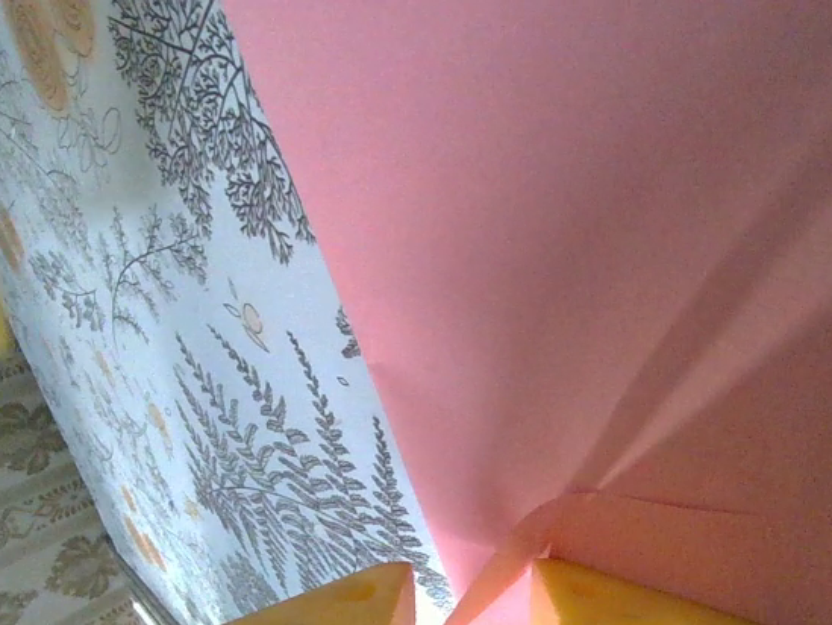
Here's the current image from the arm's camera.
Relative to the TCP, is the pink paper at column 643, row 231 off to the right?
Yep.

